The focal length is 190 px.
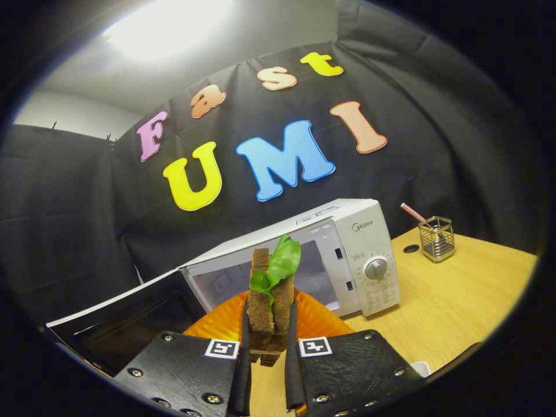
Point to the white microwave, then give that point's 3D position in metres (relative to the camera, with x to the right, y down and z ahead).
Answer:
[357,231], at (0.116, 0.038, 0.259)

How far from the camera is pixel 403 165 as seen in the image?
627 millimetres

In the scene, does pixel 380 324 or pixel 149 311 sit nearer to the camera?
pixel 149 311

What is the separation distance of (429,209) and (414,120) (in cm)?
44.6

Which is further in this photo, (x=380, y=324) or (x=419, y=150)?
(x=419, y=150)

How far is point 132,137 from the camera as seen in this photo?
87.7cm

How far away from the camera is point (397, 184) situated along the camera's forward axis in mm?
638

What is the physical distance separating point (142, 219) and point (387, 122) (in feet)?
4.29

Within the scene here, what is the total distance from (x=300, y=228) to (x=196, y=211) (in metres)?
0.64

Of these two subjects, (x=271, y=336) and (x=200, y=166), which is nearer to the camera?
(x=271, y=336)

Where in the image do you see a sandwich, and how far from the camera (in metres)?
(270, 301), 0.106 metres

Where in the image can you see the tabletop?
(449, 301)

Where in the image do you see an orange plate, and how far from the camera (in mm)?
(319, 322), 84 mm

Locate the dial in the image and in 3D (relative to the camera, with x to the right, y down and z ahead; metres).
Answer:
(375,269), at (0.153, 0.107, 0.253)

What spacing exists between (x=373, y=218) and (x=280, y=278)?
197mm

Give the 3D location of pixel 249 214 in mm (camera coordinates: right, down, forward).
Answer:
(-114, 25, 763)

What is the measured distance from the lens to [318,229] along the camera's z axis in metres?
0.30

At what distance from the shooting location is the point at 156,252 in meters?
0.82

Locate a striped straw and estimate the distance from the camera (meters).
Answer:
(413, 213), 0.413 meters

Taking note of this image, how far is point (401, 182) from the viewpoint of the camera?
2.077ft

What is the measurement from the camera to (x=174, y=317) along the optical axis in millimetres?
253

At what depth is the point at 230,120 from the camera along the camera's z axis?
2.537ft

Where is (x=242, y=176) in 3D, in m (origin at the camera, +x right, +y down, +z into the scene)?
(-0.144, -0.151, 0.766)
